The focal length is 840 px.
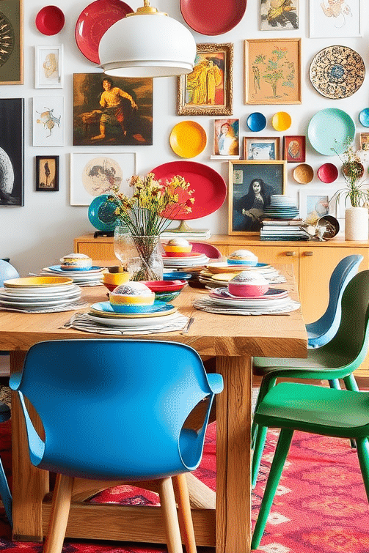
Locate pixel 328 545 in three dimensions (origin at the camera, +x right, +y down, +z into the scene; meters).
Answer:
(0.46, 0.87, 2.78)

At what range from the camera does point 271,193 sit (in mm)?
5156

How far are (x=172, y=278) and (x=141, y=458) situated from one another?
1350 mm

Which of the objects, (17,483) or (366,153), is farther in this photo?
(366,153)

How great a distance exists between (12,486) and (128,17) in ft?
5.66

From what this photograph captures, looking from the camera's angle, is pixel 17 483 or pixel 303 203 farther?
pixel 303 203

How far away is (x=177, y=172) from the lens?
17.3ft

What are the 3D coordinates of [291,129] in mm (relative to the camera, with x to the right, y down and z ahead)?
(657, -907, 5176)

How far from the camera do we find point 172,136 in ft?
17.2

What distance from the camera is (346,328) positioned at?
3.50 metres

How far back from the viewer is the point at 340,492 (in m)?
3.25

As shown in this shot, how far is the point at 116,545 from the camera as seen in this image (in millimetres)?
2732

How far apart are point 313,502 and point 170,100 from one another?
2920mm

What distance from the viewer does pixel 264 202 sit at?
5.16 meters

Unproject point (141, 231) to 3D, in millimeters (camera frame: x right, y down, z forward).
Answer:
(-163, -172, 3154)

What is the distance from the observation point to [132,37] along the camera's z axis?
9.77 ft

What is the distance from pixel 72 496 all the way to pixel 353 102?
3.38m

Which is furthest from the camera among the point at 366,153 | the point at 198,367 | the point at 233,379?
the point at 366,153

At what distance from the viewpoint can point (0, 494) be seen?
306 centimetres

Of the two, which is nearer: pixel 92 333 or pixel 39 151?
pixel 92 333

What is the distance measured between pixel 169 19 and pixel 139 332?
1.28 metres

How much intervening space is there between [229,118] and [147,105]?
1.72 feet

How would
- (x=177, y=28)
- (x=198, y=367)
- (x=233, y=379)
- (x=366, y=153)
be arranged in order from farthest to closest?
1. (x=366, y=153)
2. (x=177, y=28)
3. (x=233, y=379)
4. (x=198, y=367)
